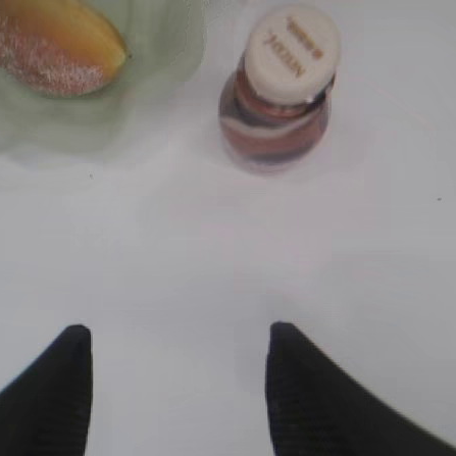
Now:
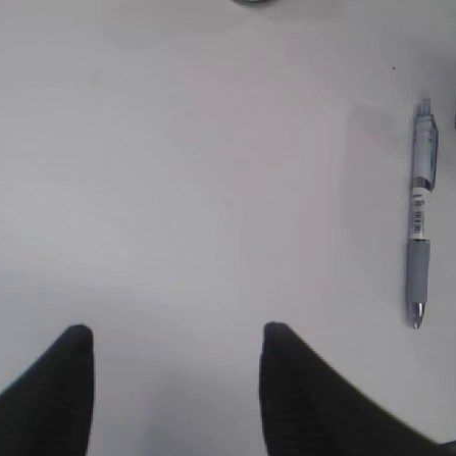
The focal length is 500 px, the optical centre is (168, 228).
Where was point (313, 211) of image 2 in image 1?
[374, 366]
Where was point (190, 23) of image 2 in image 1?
[216, 204]
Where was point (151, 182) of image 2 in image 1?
[209, 363]
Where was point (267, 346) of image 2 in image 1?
on the gripper
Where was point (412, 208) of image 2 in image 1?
out of view
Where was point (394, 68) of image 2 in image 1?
[439, 199]
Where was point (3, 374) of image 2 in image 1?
out of view
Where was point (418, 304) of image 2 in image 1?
out of view
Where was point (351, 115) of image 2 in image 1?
[398, 260]
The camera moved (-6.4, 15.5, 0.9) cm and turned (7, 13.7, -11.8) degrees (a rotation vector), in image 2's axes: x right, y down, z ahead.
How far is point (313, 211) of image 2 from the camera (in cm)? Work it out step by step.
In image 1: (374, 366)
Lens distortion: small
With the camera's turn undone = (374, 366) rotated by (-7, -13.7, 11.8) degrees = (214, 451)
Shift in y = 451 − 211 = 240 px
Pixels from centre = 451 − 228 = 223 px
Depth = (focal length × move down − pixels from centre × move ahead) / shift = (500 × 15.5 − 223 × 0.9) / 240 = (7750 − 200.7) / 240 = 7549.3 / 240 = 31.5 cm
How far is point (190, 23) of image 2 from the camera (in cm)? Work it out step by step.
In image 1: (216, 204)
Lens distortion: small
With the camera's turn undone = (216, 204) rotated by (-7, -13.7, 11.8) degrees = (94, 263)
Shift in y = 263 − 23 = 240 px
Pixels from centre = 263 − 228 = 35 px
Depth = (focal length × move down − pixels from centre × move ahead) / shift = (500 × 15.5 − 35 × 0.9) / 240 = (7750 − 31.5) / 240 = 7718.5 / 240 = 32.2 cm
